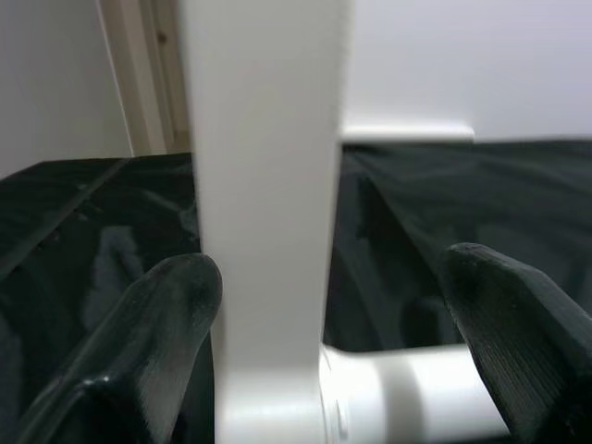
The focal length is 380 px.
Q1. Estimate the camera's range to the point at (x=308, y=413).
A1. Somewhere near 13.4 centimeters.

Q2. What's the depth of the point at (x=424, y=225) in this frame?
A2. The point at (x=424, y=225) sits about 34.6 centimeters away.

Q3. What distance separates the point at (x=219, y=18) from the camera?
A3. That's 8.3 centimeters.

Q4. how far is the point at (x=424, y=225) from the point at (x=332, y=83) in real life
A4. Straight line: 27.7 centimeters.

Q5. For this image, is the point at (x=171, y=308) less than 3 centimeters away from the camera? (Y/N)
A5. N

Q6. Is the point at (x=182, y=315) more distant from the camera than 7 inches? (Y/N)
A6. N

